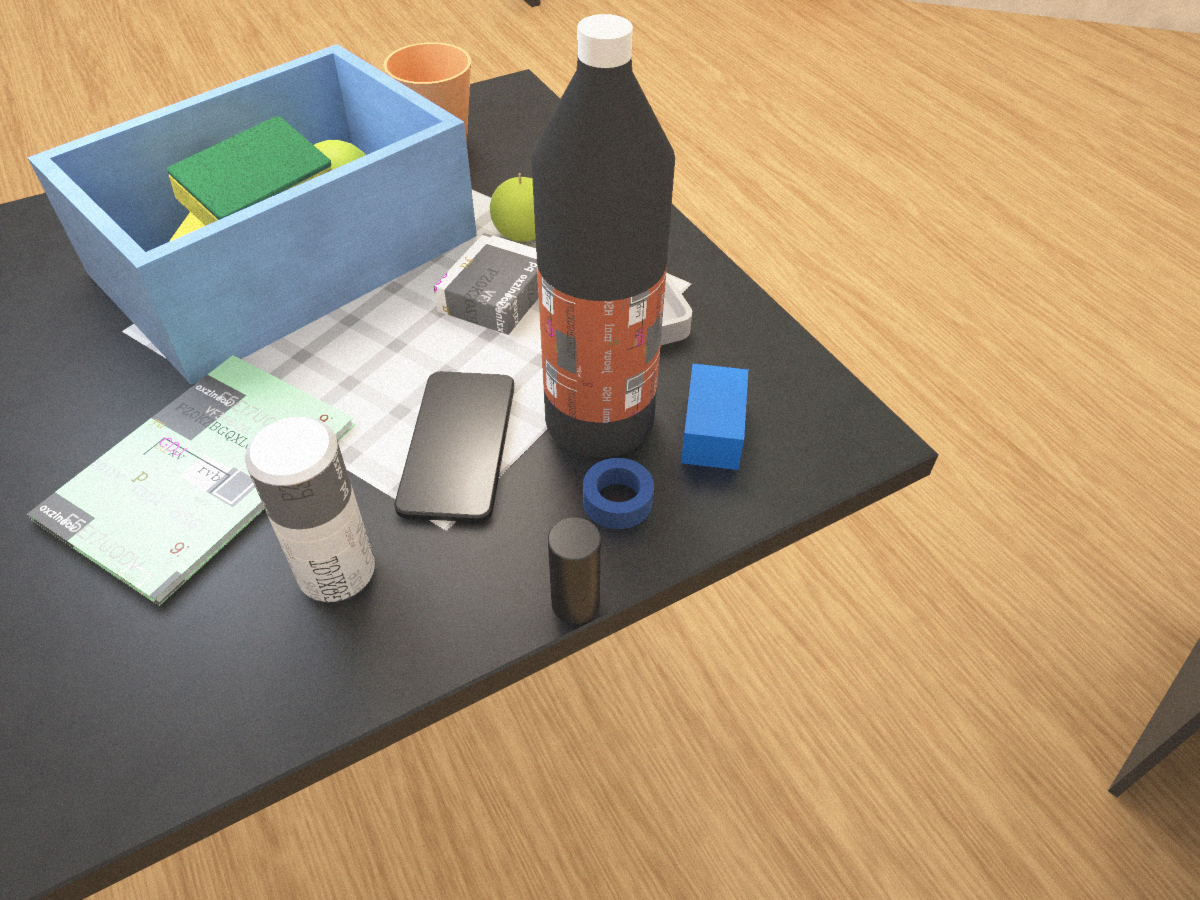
estimated width of the phone at (456, 448)	7.2 centimetres
grip width for the roll of tape at (612, 509)	5.0 centimetres
the can at (311, 507) breadth	5.0 centimetres
depth reading for the can at (311, 507)	53.7 centimetres
